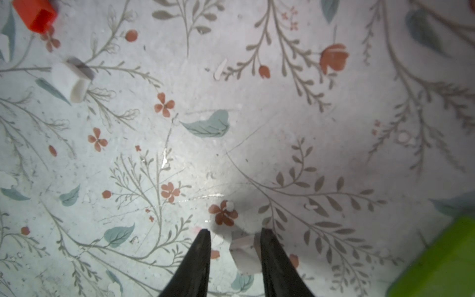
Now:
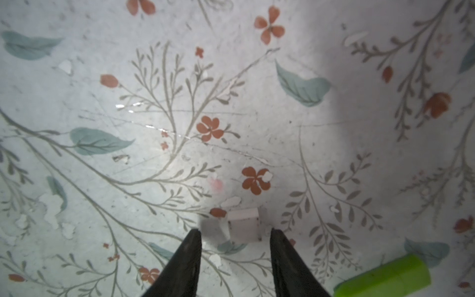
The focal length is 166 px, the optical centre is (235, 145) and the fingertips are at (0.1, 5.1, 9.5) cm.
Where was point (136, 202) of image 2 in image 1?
[157, 268]
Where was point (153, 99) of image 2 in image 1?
[130, 191]
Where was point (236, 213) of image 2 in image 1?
[226, 248]
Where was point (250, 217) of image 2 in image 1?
[240, 247]
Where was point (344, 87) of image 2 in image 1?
[238, 104]
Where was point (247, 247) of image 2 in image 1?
[256, 278]
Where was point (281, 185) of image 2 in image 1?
[245, 208]
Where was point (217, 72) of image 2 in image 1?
[153, 152]
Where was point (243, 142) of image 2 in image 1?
[196, 189]
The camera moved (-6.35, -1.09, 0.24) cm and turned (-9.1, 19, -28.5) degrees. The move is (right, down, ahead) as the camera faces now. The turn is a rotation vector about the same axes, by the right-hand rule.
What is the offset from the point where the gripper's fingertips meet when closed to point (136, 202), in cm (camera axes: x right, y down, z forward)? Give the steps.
Same point in image 1: (157, 268)
Lens distortion: small
Corrected for the turn = (157, 268) rotated by (9.1, -19, 28.5) degrees = (28, 187)
Parallax in x = 28 - 136 = -108 px
Pixels from centre = 28 - 235 = -207 px
Depth = (focal length * move right - pixels from centre * move ahead) / parallax = (166 * (-6.35) - (-207) * 0.24) / (-108) = (-1054.1 - (-49.68)) / (-108) = -1004.42 / (-108) = 9.3 cm
Right of the camera ~ -5.5 cm
Down from the camera ~ 2.9 cm
From the fingertips = (right, down, depth) - fingertips = (-5.5, 2.9, 9.3) - (0.1, 5.1, 9.5) = (-5.6, -2.2, -0.2) cm
Between the fingers? no
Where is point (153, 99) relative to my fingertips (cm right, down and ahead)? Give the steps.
Same point in image 1: (130, 191)
Lens distortion: small
Corrected for the turn = (130, 191) rotated by (9.1, -19, 28.5) degrees = (24, 85)
Parallax in x = 24 - 153 = -129 px
Pixels from centre = 24 - 235 = -211 px
Depth = (focal length * move right - pixels from centre * move ahead) / parallax = (166 * (-6.35) - (-211) * 0.24) / (-129) = (-1054.1 - (-50.64)) / (-129) = -1003.46 / (-129) = 7.8 cm
Right of the camera = (x - centre x) * depth / focal length = (153 - 235) * 7.8 / 166 = -3.9 cm
Down from the camera = (y - centre y) * depth / focal length = (99 - 145) * 7.8 / 166 = -2.2 cm
From the fingertips = (right, down, depth) - fingertips = (-3.9, -2.2, 7.8) - (0.1, 5.1, 9.5) = (-4.0, -7.3, -1.7) cm
Between the fingers? no
